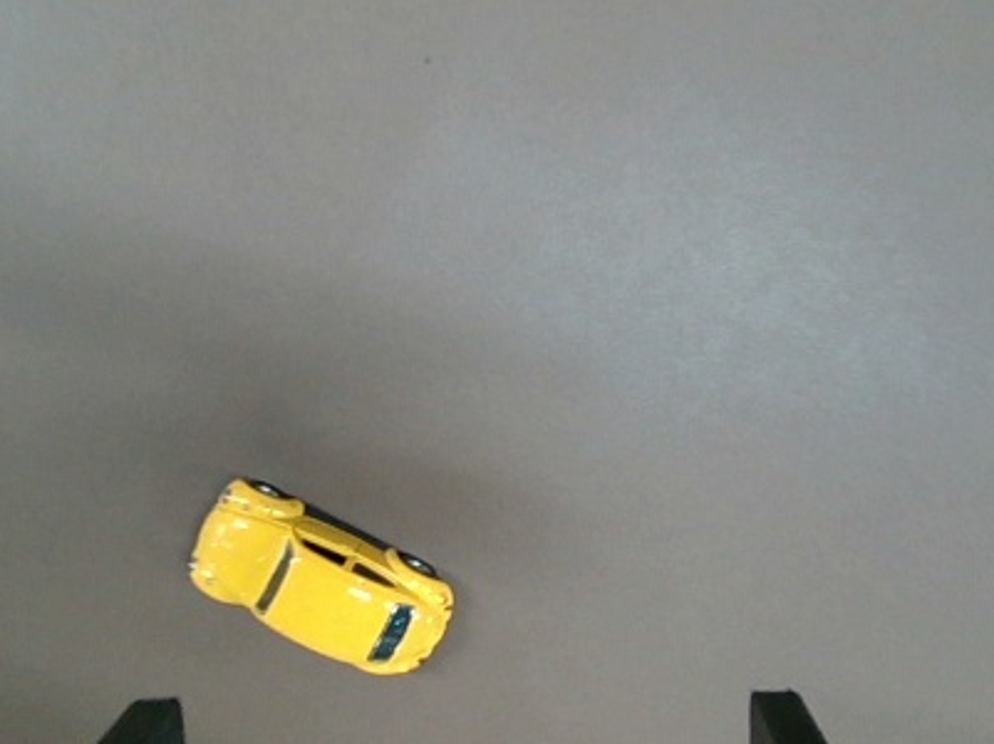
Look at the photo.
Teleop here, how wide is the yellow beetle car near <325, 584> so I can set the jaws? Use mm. Around 49 millimetres, I'd say.
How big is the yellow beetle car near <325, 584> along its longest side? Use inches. Probably 4.1 inches.
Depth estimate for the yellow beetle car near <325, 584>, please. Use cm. 36.6 centimetres or so.
